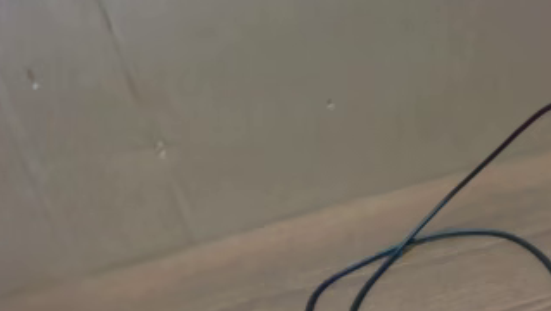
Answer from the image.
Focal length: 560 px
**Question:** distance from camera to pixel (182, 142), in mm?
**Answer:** 628mm

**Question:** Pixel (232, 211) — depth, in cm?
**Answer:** 65.1cm

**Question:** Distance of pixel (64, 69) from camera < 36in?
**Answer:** Yes

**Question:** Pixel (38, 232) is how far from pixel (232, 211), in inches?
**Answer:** 8.9in

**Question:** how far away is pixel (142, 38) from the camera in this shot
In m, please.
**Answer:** 0.596m

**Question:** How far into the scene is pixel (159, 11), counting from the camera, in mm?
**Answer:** 588mm

